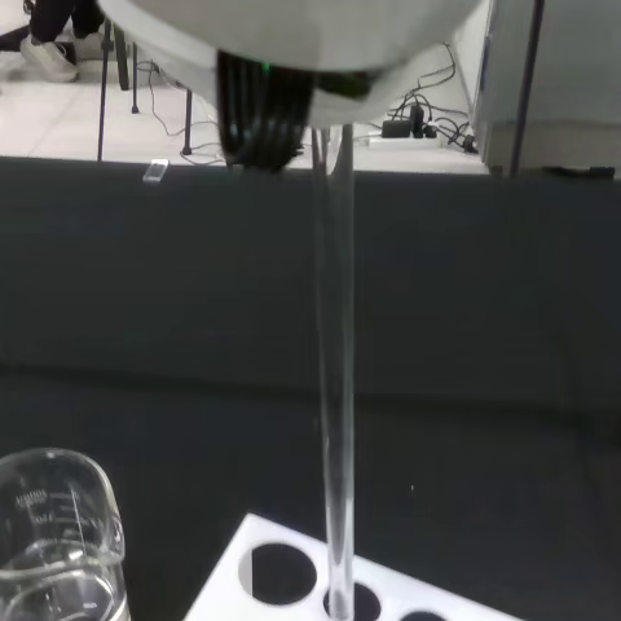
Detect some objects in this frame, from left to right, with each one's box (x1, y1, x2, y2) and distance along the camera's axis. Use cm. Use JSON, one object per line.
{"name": "small clear plastic piece", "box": [142, 159, 169, 184], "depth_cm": 80.7}
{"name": "white power strip", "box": [367, 136, 448, 151], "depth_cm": 256.6}
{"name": "black power adapter", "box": [382, 119, 411, 138], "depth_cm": 258.2}
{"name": "black power adapter", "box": [410, 104, 426, 138], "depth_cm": 258.0}

